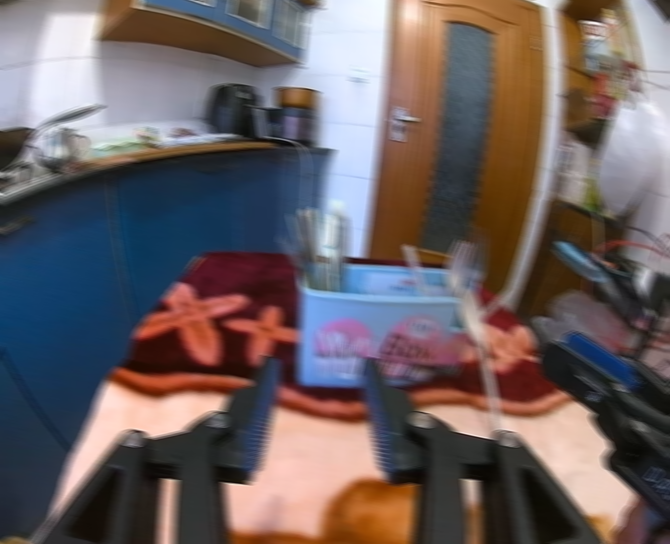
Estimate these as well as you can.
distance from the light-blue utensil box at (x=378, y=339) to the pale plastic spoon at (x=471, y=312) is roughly 4.1 inches
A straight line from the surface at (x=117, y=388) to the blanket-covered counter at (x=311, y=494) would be 8.5 inches long.
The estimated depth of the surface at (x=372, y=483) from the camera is 7.1 inches.
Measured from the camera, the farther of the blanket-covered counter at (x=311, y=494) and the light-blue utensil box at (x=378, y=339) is the light-blue utensil box.
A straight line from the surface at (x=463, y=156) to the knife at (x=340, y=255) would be 51.1 inches long.
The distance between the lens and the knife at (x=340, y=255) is 11.4 inches.
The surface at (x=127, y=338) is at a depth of 24.4 inches.
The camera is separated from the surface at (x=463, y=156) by 50.0 inches.
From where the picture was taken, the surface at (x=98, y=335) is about 20.6 inches away.
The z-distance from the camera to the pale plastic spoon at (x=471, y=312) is 10.8 inches.
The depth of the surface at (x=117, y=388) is 8.5 inches.
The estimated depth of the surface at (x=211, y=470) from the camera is 2.1 inches.
